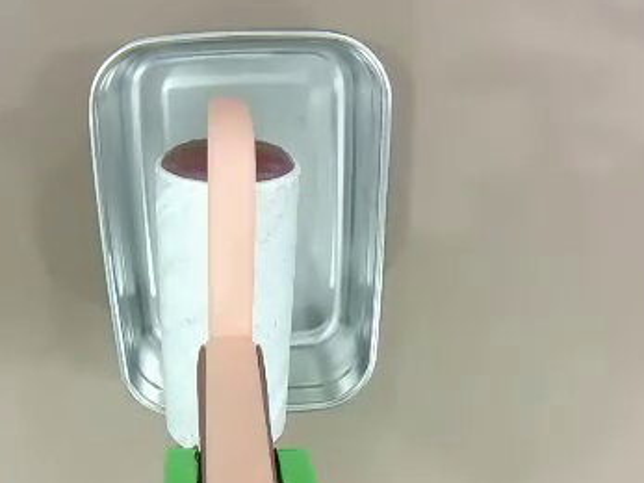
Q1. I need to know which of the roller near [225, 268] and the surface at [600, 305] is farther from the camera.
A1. surface at [600, 305]

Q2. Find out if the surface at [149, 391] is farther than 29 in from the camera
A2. nope

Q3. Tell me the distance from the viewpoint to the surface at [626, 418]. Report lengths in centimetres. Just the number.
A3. 44.5

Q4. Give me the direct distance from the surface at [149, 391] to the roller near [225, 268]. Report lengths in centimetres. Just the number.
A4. 18.4

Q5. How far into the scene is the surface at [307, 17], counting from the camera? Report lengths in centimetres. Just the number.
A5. 32.3

